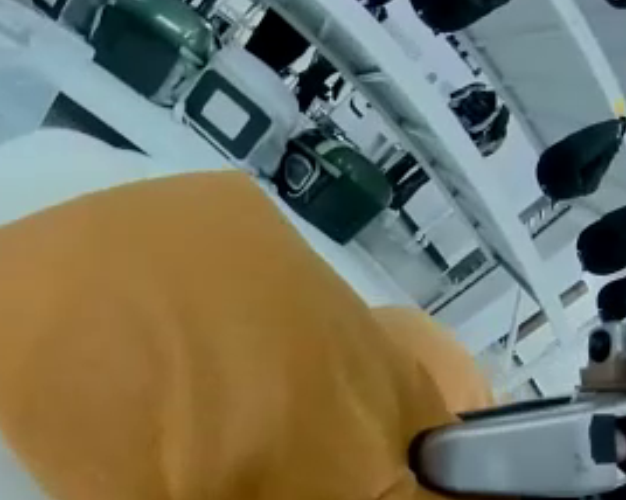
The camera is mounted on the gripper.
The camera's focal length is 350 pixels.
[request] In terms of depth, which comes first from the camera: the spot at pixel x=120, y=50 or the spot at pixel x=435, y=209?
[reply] the spot at pixel x=120, y=50
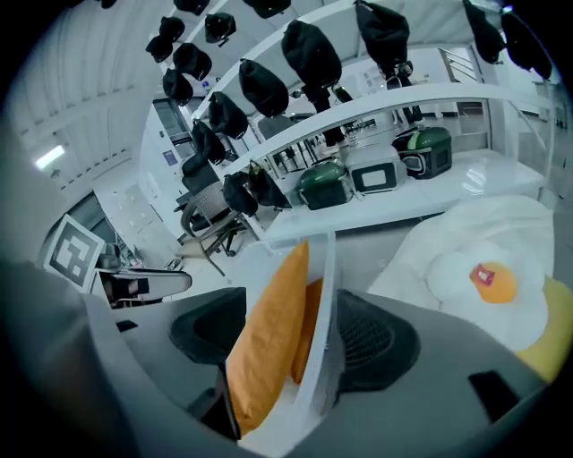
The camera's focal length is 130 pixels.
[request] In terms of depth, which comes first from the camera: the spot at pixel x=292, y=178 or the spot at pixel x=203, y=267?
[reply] the spot at pixel x=292, y=178
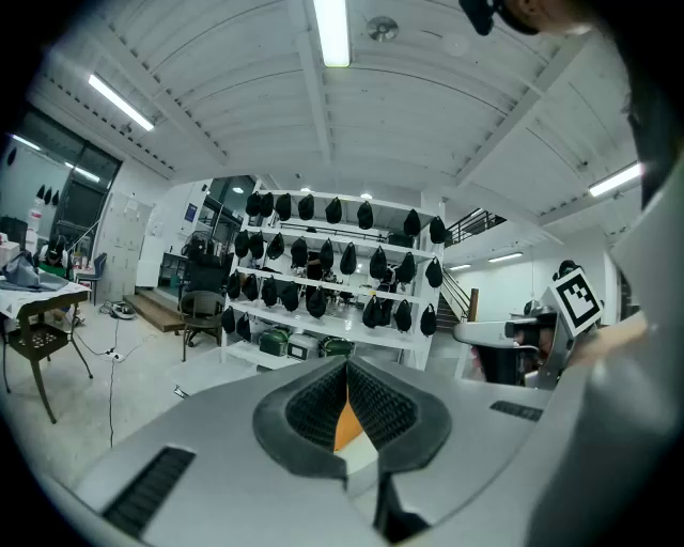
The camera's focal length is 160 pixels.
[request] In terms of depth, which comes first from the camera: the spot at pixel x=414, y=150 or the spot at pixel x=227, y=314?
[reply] the spot at pixel x=227, y=314
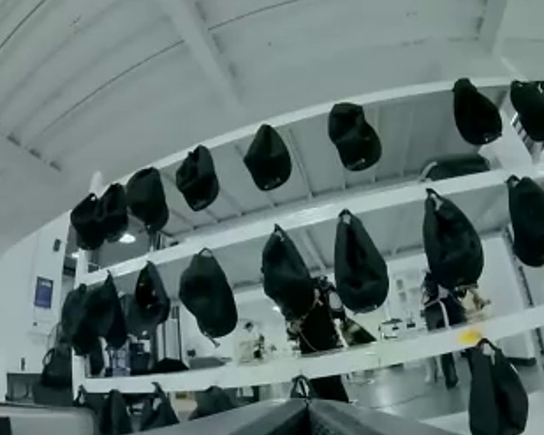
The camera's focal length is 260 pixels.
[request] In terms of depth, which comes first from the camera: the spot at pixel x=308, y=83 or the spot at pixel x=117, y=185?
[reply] the spot at pixel x=117, y=185
